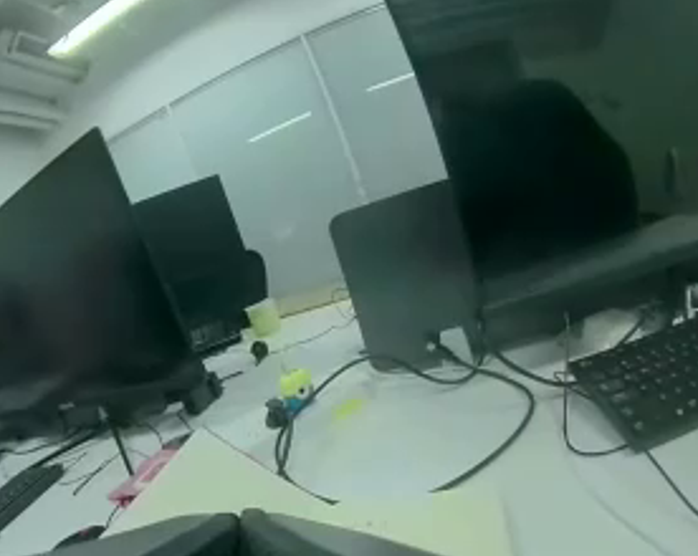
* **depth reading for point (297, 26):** 10ft
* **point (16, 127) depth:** 9ft
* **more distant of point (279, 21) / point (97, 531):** Point (279, 21)
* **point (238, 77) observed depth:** 10ft
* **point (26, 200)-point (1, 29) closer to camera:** Point (26, 200)
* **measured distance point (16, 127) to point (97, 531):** 14ft
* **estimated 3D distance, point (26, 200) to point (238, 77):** 10ft
